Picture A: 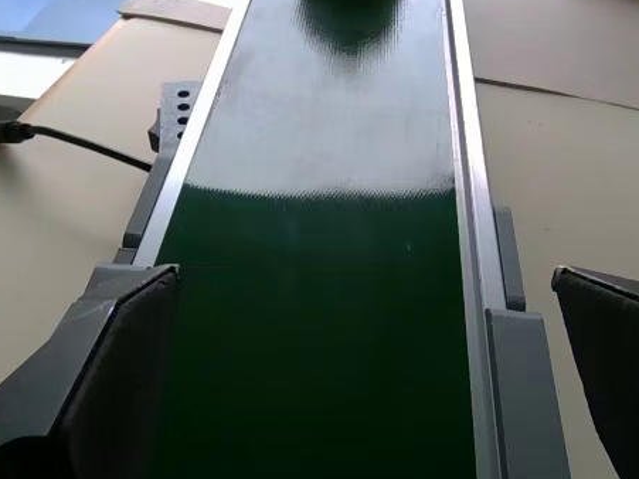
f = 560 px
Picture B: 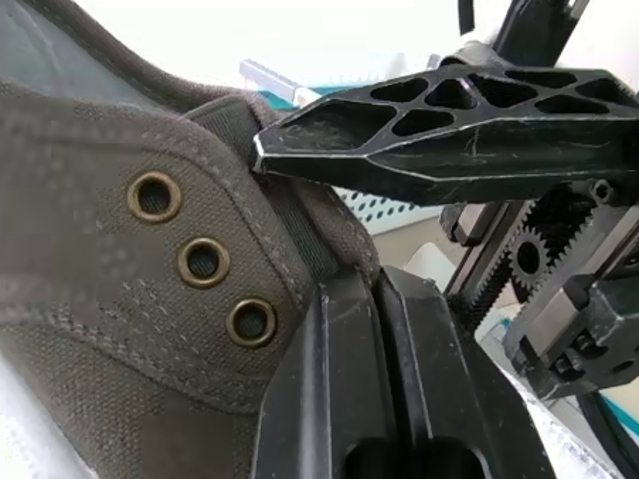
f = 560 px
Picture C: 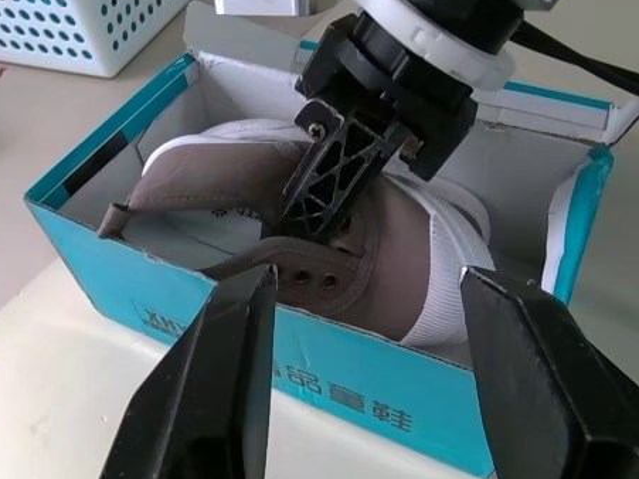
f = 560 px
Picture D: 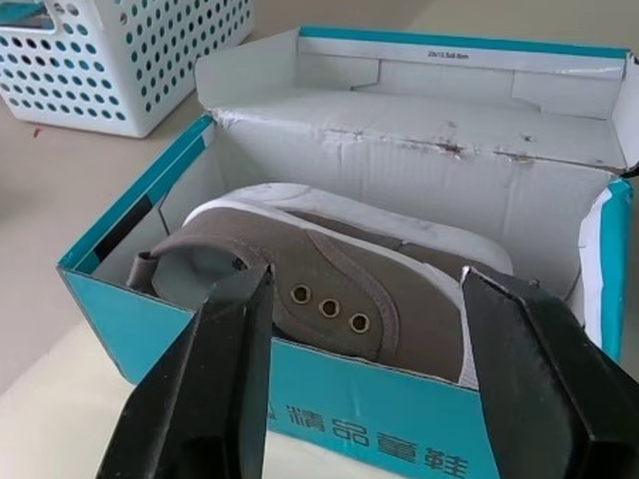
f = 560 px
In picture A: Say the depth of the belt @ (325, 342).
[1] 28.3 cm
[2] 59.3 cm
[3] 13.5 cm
3
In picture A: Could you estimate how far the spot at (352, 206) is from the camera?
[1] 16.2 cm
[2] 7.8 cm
1
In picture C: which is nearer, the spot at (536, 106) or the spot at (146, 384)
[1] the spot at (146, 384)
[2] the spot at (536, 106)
1
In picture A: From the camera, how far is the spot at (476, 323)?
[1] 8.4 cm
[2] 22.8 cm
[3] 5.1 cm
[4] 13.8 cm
4
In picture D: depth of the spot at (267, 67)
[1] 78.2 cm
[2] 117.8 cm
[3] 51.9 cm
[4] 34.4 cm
4
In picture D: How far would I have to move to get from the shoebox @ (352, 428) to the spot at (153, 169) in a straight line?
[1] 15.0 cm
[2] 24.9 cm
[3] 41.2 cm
1
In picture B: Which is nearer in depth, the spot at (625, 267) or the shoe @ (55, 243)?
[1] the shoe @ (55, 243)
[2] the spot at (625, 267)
1
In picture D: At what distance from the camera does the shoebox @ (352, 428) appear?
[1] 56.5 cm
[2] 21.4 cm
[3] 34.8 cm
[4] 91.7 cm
2
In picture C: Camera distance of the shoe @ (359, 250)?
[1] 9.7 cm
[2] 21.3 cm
2
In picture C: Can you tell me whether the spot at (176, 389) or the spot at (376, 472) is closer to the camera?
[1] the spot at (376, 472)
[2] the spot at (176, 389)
2
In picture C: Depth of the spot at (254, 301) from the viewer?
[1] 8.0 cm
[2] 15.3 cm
1
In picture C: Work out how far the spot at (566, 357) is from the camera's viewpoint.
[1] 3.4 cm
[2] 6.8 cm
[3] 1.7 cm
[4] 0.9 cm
2
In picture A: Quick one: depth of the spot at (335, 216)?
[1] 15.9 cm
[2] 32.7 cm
1
